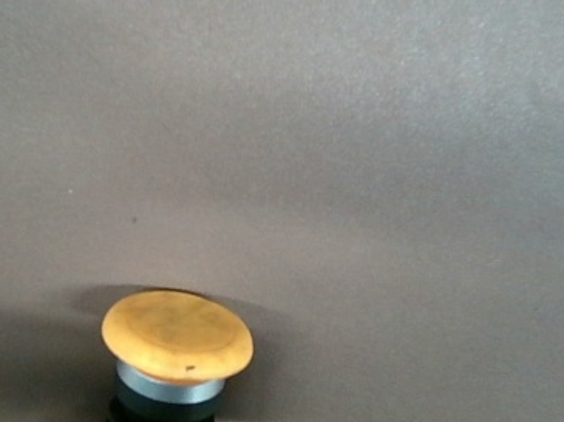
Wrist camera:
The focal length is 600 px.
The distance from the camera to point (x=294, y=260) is 0.172 metres.
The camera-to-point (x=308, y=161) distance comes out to 0.165 metres.
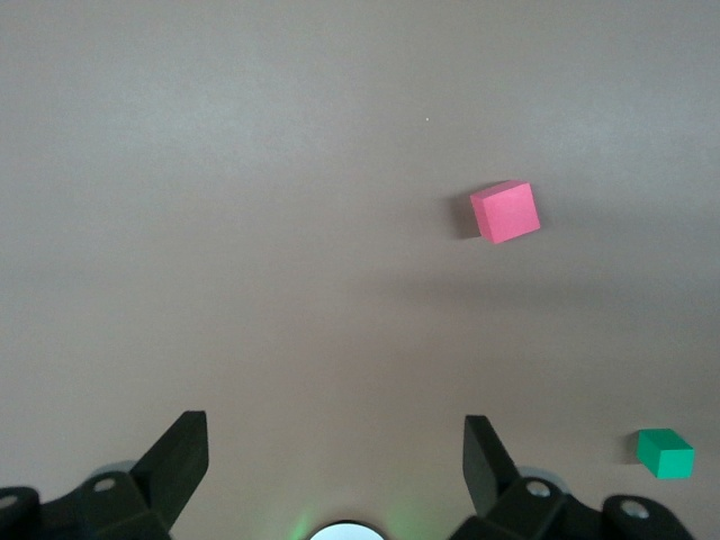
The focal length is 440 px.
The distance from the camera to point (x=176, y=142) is 0.563 metres.
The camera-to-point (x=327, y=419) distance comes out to 0.666 metres.
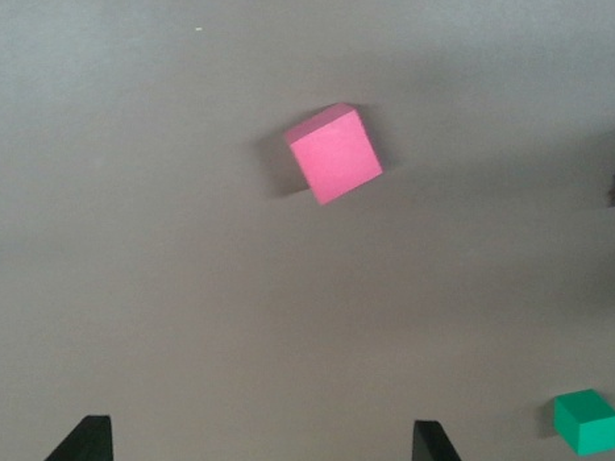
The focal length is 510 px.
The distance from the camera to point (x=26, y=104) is 0.437 metres.
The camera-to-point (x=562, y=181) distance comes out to 0.526 metres.
